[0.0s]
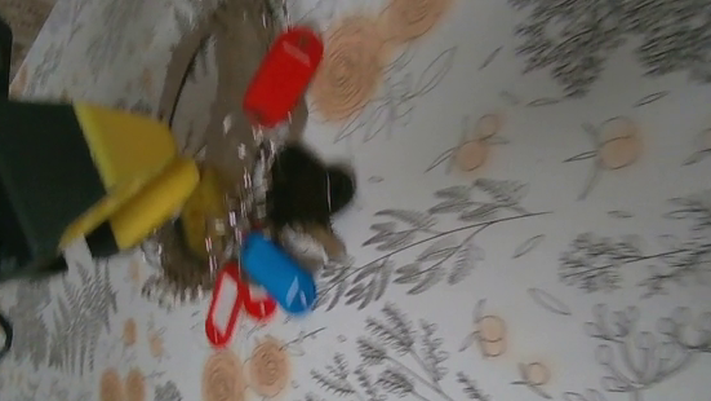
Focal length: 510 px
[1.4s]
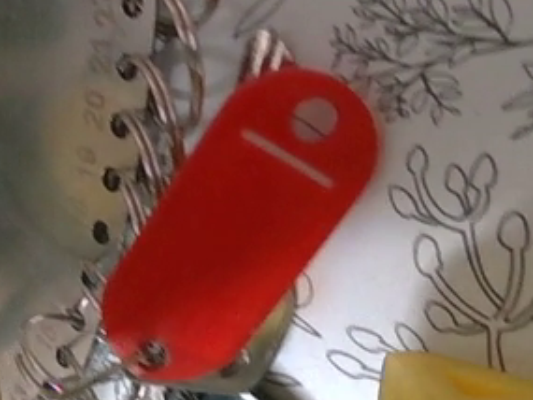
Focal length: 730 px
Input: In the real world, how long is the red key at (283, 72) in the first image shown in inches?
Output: 1.9 inches.
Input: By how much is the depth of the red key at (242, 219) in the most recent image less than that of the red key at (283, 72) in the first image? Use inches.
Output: 5.1 inches.
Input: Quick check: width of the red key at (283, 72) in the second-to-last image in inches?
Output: 0.9 inches.
